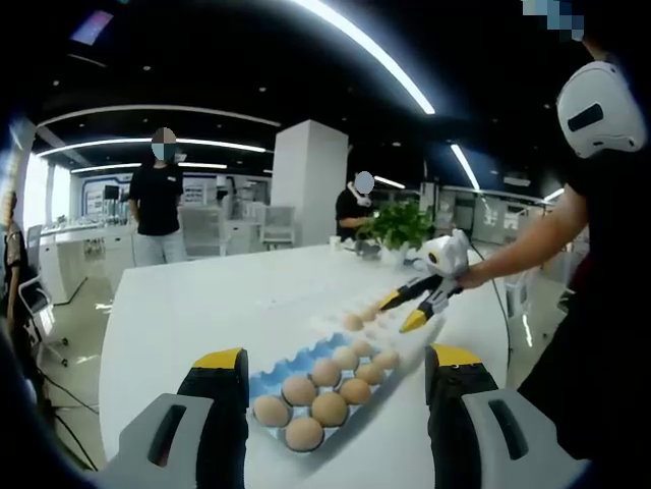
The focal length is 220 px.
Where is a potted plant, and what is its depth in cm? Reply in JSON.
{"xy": [401, 228], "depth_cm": 96.9}
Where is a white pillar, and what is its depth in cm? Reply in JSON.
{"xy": [310, 155], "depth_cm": 347.7}
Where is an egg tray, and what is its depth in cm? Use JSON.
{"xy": [262, 382], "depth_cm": 25.5}
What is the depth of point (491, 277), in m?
0.34
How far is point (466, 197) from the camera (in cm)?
521.7
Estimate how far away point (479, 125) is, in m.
2.71
